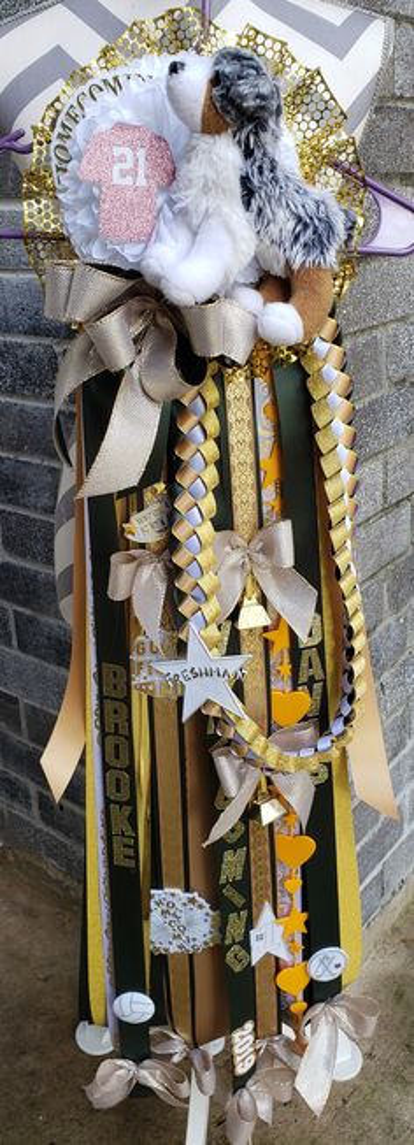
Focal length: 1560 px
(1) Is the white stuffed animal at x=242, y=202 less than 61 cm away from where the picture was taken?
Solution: No.
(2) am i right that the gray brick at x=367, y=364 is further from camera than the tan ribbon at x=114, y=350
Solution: Yes.
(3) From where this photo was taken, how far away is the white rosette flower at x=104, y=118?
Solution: Estimated at 128 cm.
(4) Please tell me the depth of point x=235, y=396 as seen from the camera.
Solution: Point x=235, y=396 sits about 138 cm away.
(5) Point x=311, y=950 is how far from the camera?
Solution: Maybe 159 cm.
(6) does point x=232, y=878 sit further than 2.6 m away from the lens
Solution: No.
